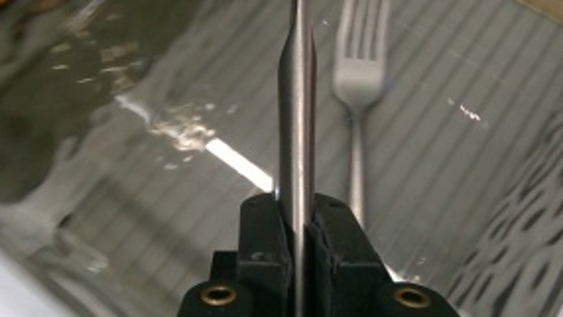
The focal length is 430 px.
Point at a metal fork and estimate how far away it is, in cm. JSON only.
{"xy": [359, 75], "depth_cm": 21.0}
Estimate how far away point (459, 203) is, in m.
0.188
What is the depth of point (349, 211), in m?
0.096
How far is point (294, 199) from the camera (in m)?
0.096
